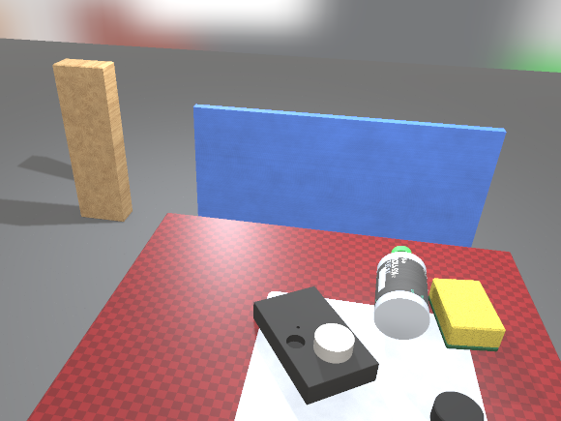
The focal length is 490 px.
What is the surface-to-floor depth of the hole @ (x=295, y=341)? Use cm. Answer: 1.1
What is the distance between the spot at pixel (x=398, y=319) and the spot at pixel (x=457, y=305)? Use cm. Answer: 8.6
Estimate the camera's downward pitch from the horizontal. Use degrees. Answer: 30
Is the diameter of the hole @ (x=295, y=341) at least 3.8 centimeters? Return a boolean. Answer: False
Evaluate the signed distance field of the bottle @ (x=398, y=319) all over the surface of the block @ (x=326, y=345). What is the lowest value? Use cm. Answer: 3.9
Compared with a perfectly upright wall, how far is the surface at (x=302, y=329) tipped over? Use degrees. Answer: 89
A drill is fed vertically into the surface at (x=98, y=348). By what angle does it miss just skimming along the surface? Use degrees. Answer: 90
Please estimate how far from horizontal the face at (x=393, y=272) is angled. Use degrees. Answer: 28
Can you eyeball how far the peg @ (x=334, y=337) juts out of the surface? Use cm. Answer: 1.9
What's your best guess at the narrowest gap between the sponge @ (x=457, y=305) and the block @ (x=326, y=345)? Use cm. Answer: 11.5
